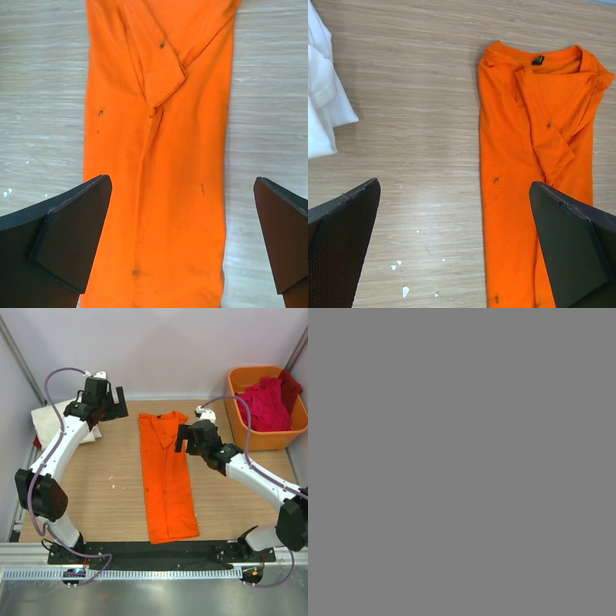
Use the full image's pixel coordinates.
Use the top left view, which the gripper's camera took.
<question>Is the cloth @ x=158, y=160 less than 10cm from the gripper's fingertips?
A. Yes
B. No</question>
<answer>B</answer>
